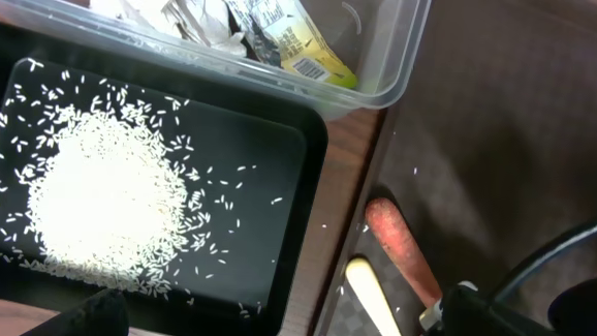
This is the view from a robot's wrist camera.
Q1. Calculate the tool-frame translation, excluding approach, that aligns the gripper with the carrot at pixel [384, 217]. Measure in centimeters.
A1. 8.2 to the right; 6.9 down

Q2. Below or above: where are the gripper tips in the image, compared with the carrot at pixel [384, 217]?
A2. below

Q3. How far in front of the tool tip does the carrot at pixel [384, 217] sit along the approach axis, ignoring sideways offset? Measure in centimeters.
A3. 16.1

